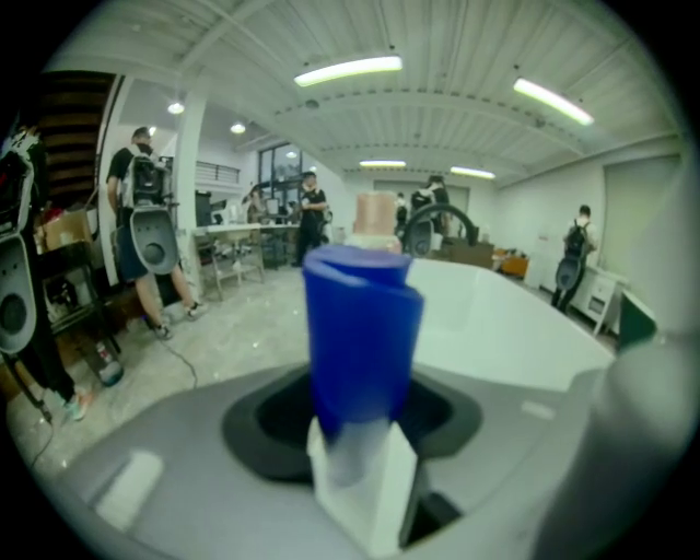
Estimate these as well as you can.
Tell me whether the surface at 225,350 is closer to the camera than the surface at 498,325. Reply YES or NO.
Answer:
NO.
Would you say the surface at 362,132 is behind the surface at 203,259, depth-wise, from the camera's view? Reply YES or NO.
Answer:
YES.
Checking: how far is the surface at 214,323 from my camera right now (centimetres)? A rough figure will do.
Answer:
114
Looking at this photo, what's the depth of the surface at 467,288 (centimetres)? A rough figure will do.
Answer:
99
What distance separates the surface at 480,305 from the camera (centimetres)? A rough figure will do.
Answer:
87
